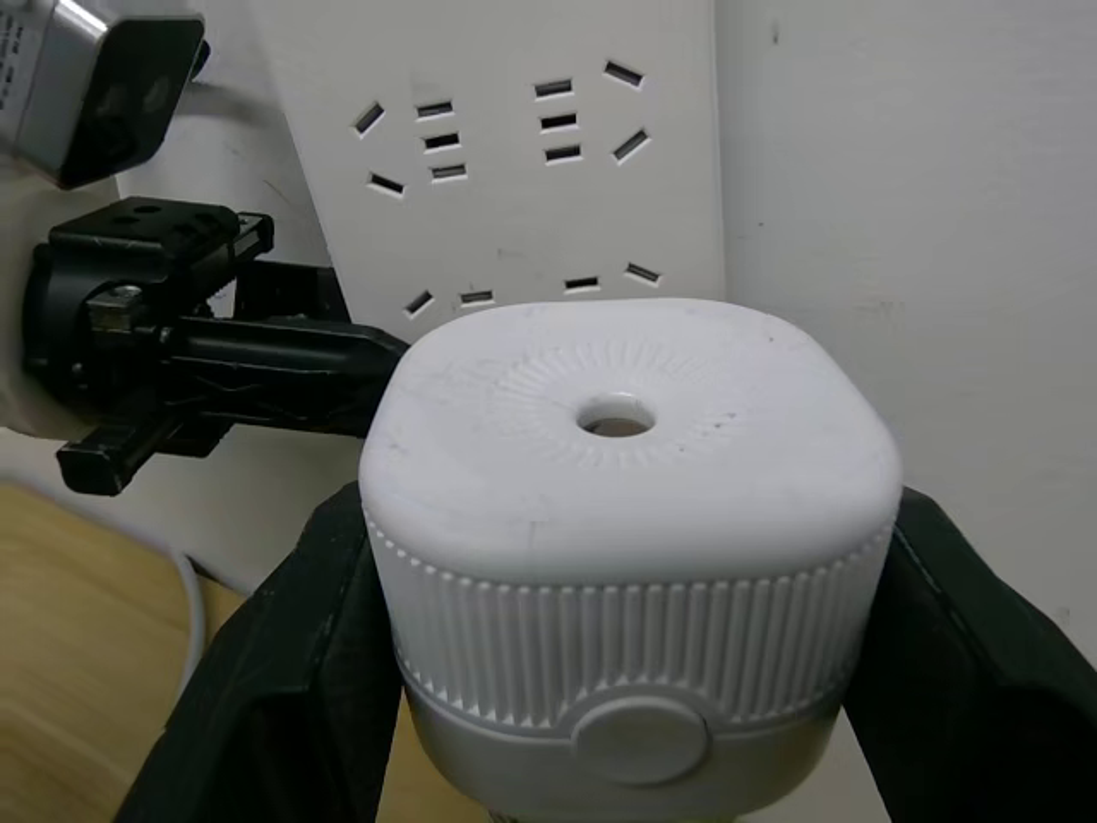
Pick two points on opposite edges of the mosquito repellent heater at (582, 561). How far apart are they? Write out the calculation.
Real span ≈ 5.2 cm
Edge pixels: (376, 561), (887, 561)
Span in the image = 887 - 376 = 511 px
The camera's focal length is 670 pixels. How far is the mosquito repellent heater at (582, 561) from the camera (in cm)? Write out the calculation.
Depth = focal length · real span / span in the image = 670 · 5.2 / 511 = 6.8 cm
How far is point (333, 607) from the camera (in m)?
0.07
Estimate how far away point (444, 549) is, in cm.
6.0
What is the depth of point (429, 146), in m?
0.14
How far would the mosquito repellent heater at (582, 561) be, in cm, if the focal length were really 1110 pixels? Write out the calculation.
Depth = focal length · real span / span in the image = 1110 · 5.2 / 511 = 11.3 cm
